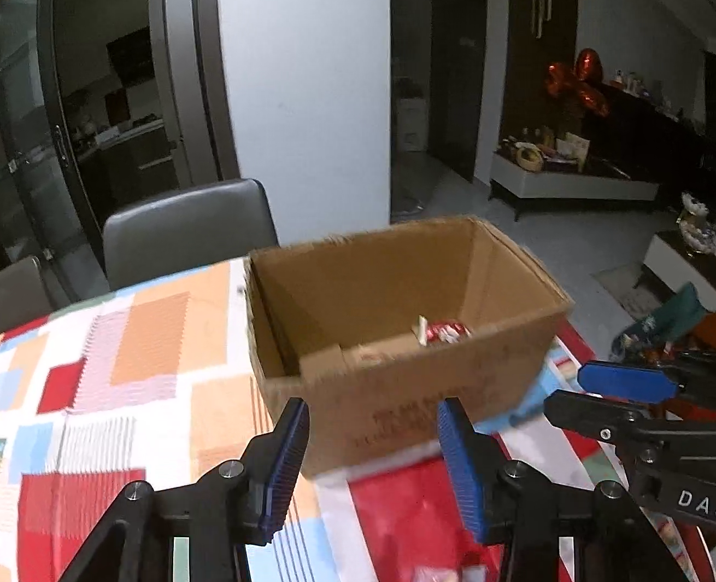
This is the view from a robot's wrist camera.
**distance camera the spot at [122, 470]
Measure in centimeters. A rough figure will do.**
27

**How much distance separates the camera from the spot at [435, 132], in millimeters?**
3103

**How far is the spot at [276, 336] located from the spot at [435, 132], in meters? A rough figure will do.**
3.34

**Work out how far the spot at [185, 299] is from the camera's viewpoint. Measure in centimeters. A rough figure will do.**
49

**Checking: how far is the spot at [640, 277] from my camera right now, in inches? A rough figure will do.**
61

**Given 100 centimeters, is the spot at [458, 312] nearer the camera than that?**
Yes.

